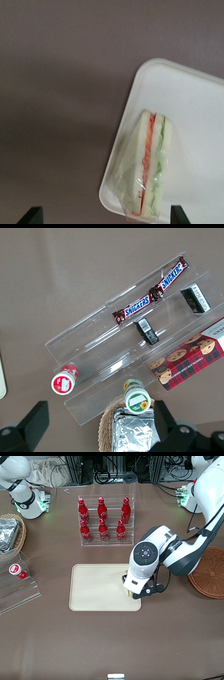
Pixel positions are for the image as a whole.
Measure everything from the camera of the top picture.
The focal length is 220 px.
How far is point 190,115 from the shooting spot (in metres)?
0.332

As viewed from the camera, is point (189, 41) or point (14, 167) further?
point (14, 167)

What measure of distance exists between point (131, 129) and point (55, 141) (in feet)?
0.426

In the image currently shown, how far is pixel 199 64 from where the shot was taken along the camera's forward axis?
0.317m

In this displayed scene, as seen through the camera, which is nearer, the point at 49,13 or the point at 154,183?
the point at 154,183

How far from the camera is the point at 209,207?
0.357m

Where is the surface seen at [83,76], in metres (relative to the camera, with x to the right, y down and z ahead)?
(-0.043, -0.055, 0.351)

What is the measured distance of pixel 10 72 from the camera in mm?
370

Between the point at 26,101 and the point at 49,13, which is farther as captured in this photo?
the point at 26,101

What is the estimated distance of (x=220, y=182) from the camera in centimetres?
34.5

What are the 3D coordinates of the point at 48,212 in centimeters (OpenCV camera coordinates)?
(-11.6, 18.5, 41.4)

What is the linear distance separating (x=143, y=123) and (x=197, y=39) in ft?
0.479

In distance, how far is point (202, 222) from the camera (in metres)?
0.364

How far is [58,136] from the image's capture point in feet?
1.243

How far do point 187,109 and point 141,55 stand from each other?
10.7 centimetres

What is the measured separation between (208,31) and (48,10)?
0.233 metres

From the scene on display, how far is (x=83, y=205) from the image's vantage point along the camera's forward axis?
0.399 metres

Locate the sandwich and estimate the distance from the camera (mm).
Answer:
[149, 165], 298 mm
